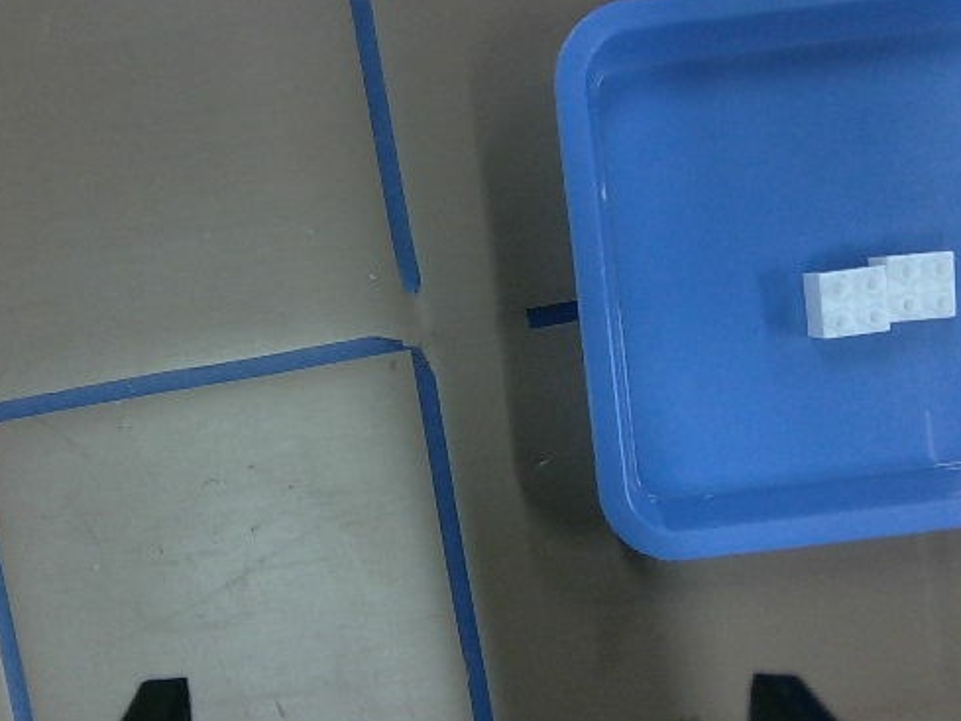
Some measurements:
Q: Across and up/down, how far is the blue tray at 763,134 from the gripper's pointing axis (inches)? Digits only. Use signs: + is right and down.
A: (6.6, -5.4)
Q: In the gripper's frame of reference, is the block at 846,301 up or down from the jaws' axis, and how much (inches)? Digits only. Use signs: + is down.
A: -2.2
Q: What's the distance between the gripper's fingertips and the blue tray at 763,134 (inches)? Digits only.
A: 14.9
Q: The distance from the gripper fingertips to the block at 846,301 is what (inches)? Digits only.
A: 14.0
